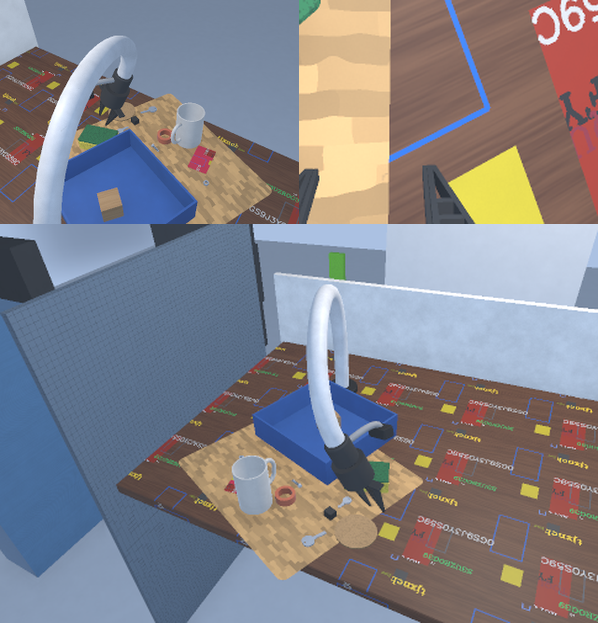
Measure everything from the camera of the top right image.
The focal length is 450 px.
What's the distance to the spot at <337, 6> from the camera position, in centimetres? ~15.6 cm.
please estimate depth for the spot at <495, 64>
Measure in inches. ~7.2 in.
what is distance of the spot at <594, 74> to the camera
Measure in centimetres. ~20.4 cm.
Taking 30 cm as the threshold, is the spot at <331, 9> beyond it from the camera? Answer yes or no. No.
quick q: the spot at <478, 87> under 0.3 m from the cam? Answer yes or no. Yes.
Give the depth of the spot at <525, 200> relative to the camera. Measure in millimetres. ~199 mm.
